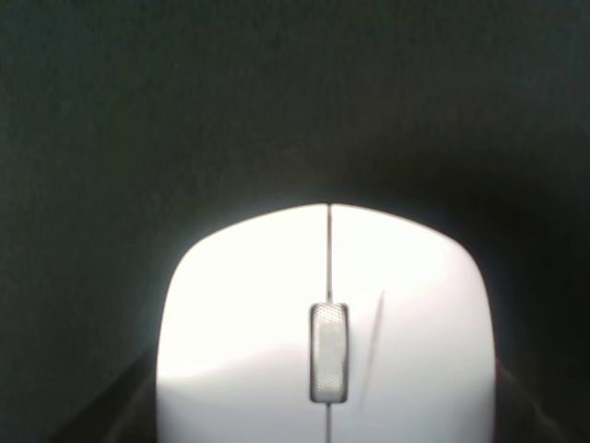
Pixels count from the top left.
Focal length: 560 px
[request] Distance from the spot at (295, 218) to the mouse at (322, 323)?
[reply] approx. 0.7 in
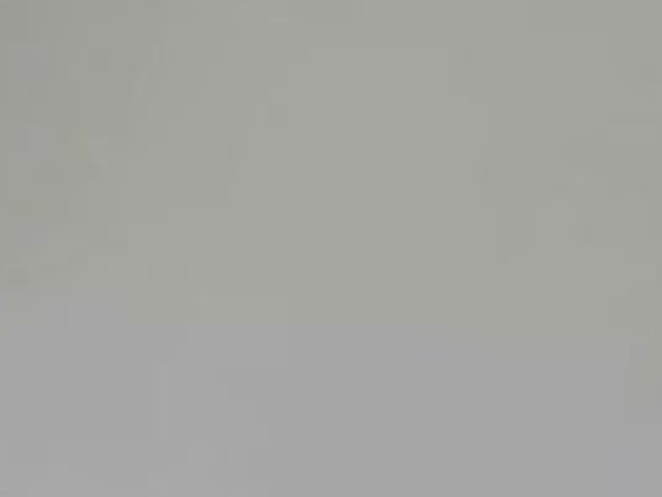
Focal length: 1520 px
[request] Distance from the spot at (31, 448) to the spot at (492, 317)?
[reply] approx. 5.4 in
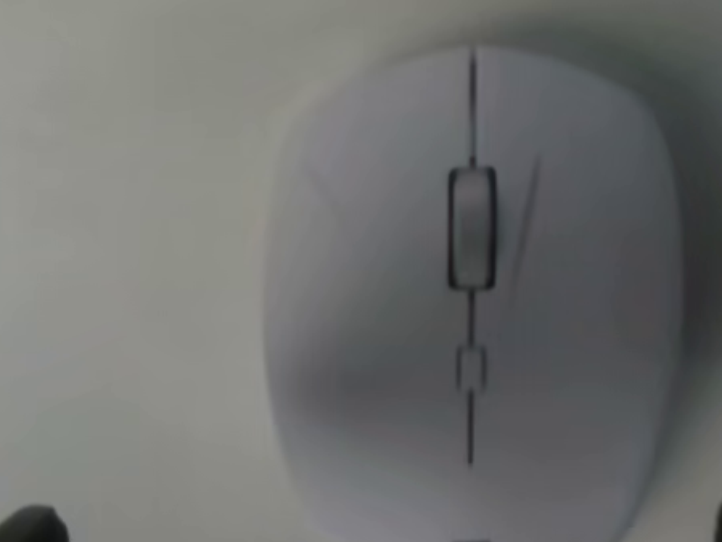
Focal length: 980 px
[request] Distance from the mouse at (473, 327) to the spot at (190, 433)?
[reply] approx. 2.6 in
